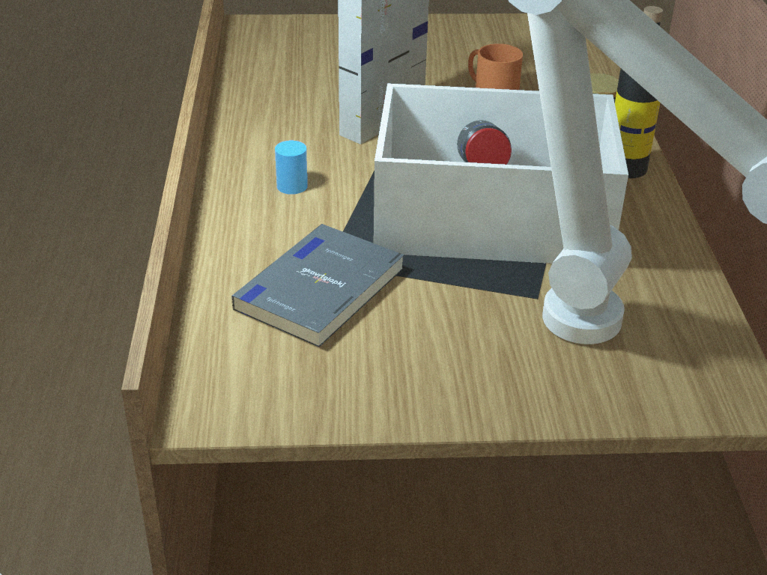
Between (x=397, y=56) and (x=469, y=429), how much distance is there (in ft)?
2.766

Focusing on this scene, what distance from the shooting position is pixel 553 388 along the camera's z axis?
4.933 feet

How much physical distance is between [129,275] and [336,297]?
1271 mm

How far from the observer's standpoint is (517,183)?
5.430ft

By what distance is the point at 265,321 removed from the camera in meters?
1.604

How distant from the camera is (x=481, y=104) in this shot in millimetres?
1856

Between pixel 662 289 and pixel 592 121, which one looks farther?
pixel 662 289

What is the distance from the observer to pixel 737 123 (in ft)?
4.306

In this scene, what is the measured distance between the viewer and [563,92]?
1402 mm

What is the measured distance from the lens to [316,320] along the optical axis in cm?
157.0

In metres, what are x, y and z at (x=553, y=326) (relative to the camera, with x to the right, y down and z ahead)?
(0.247, 0.056, 1.586)

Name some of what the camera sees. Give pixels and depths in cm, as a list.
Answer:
- jar (484, 144): 176.1 cm
- book (318, 284): 163.9 cm

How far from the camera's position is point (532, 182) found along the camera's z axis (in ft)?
5.418

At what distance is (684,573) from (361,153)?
0.984m

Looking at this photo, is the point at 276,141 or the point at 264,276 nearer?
the point at 264,276

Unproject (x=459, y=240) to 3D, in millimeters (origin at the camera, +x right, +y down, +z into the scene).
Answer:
(120, -74, 1726)

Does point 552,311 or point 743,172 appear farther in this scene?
point 552,311

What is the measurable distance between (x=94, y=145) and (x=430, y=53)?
1.328 meters
